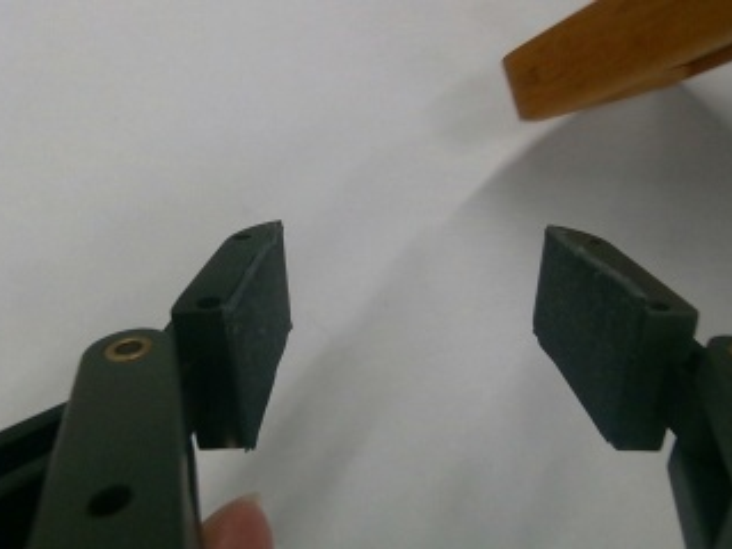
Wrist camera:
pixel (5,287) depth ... 149 mm
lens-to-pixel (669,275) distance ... 161 mm
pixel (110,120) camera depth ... 184 mm
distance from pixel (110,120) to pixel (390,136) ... 103 mm
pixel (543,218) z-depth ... 171 mm
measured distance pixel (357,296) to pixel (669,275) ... 104 mm
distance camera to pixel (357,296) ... 153 mm
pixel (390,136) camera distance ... 187 mm
